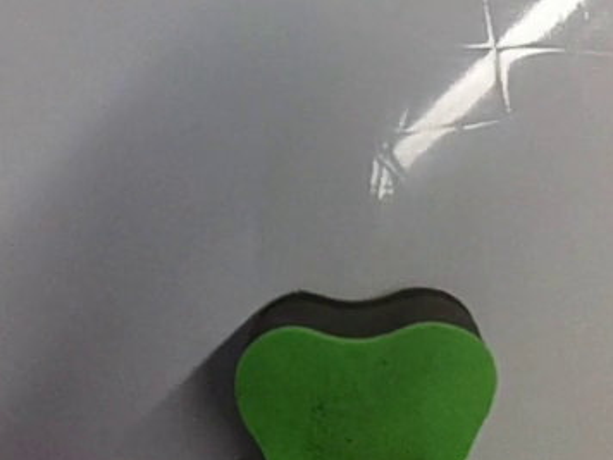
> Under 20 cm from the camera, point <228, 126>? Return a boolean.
true
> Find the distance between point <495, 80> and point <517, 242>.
I'd say 3.0 cm.
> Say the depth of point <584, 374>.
That's 10.3 cm.
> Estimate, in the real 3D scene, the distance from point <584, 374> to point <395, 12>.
~7.7 cm
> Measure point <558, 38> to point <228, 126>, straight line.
About 6.3 cm apart.
